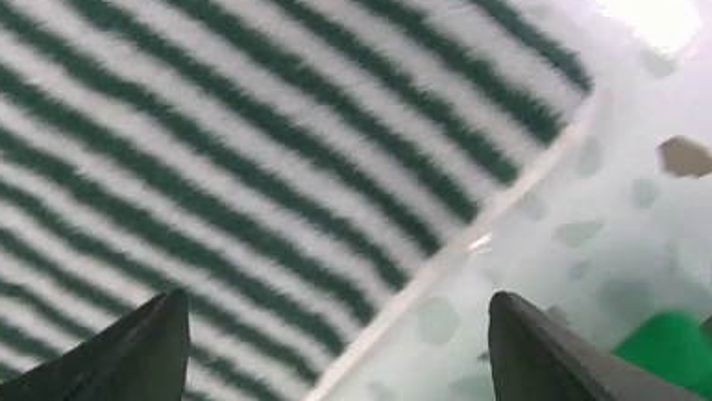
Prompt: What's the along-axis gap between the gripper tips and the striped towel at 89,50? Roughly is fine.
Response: Around 8 centimetres.

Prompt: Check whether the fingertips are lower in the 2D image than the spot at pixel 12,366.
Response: No.

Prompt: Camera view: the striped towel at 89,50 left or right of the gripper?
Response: Left.

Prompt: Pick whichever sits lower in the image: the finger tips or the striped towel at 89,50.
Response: The finger tips.

